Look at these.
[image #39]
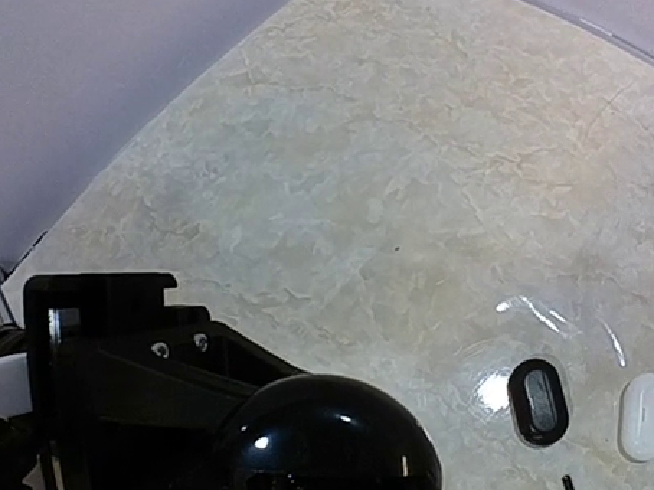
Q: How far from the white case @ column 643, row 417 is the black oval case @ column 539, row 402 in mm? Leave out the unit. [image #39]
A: 84
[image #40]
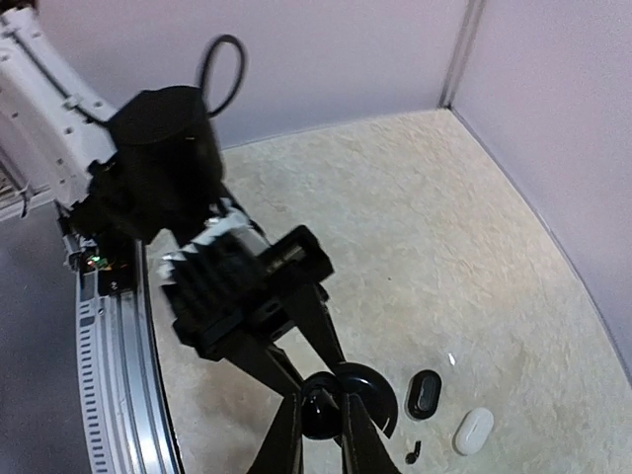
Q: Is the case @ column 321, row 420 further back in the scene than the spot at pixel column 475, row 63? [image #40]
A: No
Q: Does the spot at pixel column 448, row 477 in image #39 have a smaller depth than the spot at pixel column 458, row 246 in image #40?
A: Yes
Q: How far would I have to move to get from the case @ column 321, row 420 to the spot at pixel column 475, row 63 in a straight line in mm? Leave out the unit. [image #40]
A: 785
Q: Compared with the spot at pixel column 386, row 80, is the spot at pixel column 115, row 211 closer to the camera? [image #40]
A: Yes
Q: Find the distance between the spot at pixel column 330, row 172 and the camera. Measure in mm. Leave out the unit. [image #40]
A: 605
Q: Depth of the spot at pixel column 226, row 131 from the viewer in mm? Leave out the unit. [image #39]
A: 538
